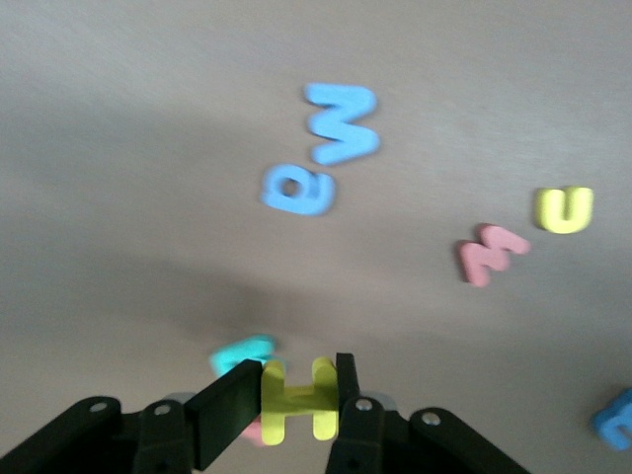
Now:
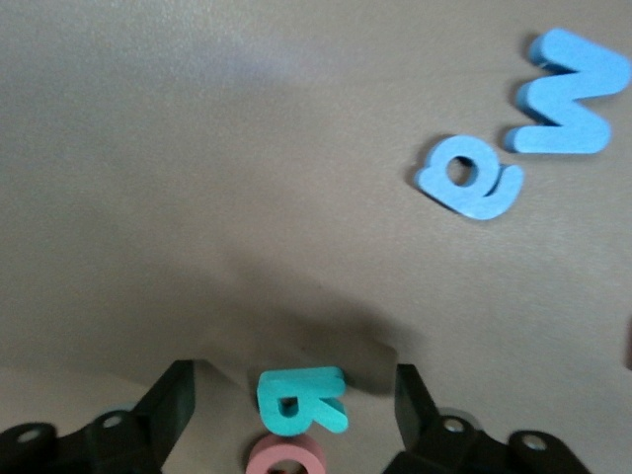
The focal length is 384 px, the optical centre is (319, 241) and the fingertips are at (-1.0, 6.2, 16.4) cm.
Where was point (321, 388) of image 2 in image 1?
[255, 350]
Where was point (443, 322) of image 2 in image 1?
[322, 284]
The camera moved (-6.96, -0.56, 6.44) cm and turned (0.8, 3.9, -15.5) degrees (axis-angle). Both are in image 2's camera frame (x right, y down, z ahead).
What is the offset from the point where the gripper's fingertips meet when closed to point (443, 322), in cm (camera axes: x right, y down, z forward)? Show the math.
In image 1: (322, 284)
Lens distortion: small
Corrected for the turn = (322, 284) rotated by (-0.8, -3.9, 15.5) degrees = (284, 285)
Disparity in x = 284 - 443 = -159 px
Pixels from centre = 284 - 319 = -35 px
Depth = (focal length * move right - pixels from centre * move ahead) / disparity = (384 * (-6.96) - (-35) * 6.44) / (-159) = (-2672.64 - (-225.4)) / (-159) = -2447.24 / (-159) = 15.4 cm
Right of the camera = (x - centre x) * depth / focal length = (443 - 319) * 15.4 / 384 = 5.0 cm
Down from the camera = (y - centre y) * depth / focal length = (322 - 241) * 15.4 / 384 = 3.2 cm
Offset = (right, down, depth) - fingertips = (5.0, 3.2, 15.4) - (-1.0, 6.2, 16.4) = (6.0, -3.0, -1.0) cm
Between the fingers? no
